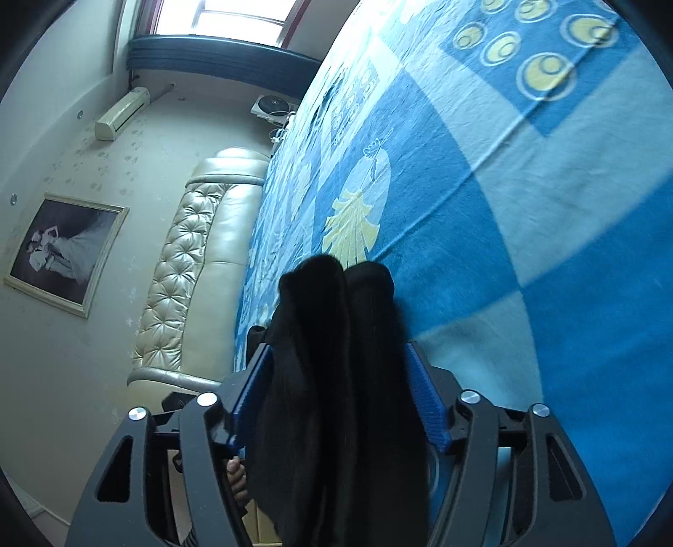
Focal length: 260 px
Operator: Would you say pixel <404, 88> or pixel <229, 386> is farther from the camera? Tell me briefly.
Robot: Pixel <404, 88> is deeper.
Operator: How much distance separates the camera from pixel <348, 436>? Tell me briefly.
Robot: Around 10.0 centimetres.
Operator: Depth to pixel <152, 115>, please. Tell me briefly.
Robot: 176.4 centimetres from the camera.
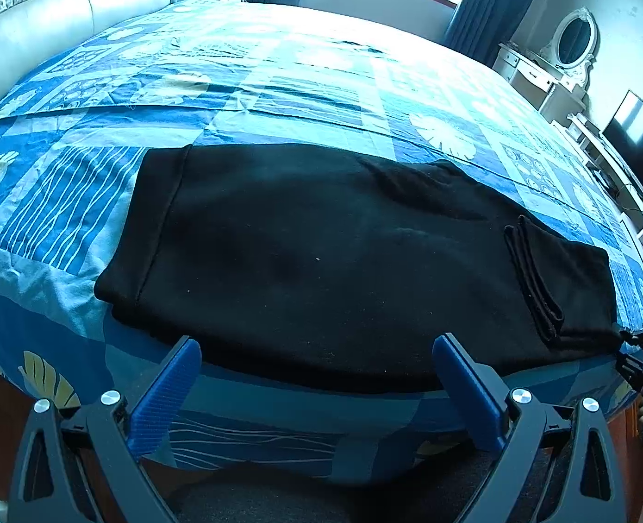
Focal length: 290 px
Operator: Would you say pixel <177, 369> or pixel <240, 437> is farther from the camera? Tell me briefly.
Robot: Pixel <240, 437> is deeper.
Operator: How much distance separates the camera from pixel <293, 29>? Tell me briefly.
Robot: Around 65.7 centimetres.
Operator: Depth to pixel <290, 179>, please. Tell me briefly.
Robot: 21.1 centimetres from the camera.
